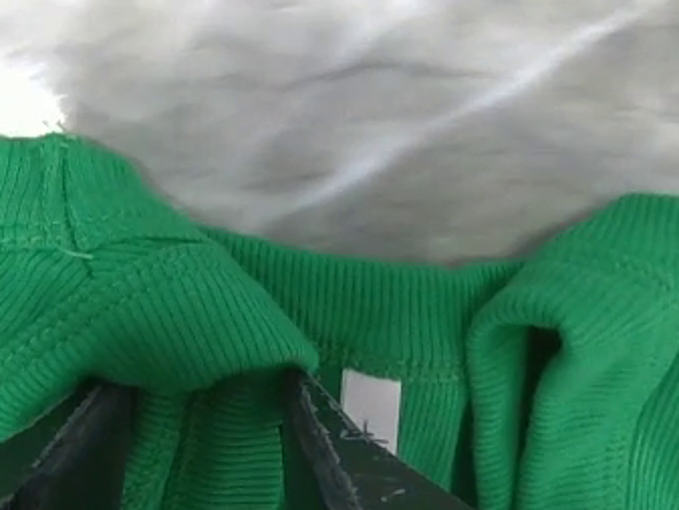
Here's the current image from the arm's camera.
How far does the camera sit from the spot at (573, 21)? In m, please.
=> 0.165
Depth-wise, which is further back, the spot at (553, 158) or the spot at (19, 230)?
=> spot at (553, 158)
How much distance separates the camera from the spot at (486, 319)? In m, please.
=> 0.157
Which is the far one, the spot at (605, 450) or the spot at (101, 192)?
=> spot at (605, 450)
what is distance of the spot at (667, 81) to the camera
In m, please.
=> 0.172
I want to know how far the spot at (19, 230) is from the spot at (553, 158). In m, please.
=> 0.106
